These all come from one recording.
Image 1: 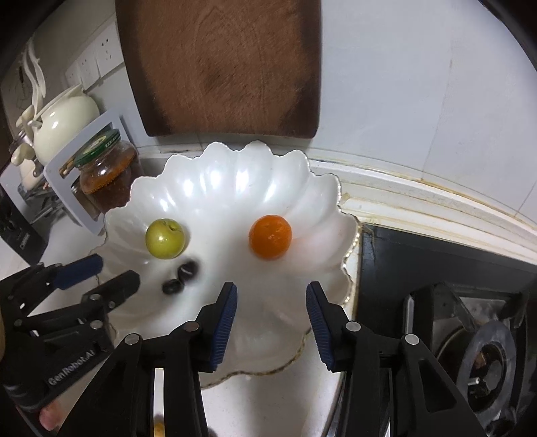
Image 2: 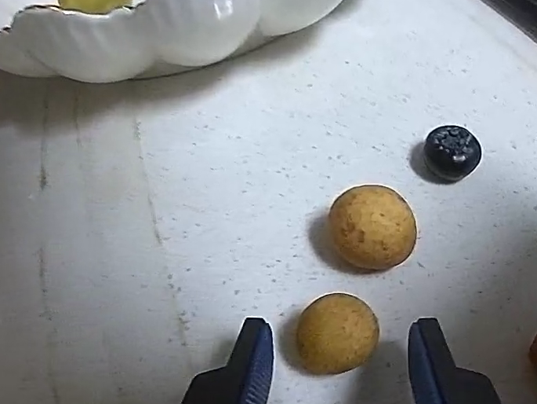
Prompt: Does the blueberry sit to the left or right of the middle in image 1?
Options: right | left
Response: left

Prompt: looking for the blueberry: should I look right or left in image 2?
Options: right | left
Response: right

